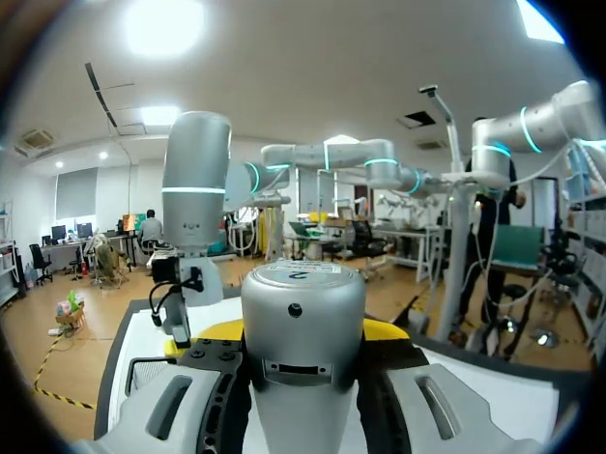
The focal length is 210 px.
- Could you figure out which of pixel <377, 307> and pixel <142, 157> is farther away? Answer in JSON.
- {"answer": "pixel <142, 157>"}
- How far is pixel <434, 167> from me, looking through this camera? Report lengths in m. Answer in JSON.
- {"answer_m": 3.95}
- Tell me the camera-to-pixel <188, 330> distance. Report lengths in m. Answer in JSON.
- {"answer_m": 0.25}
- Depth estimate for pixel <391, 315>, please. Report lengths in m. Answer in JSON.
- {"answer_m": 1.80}
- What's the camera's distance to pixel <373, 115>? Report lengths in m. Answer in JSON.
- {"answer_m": 2.83}
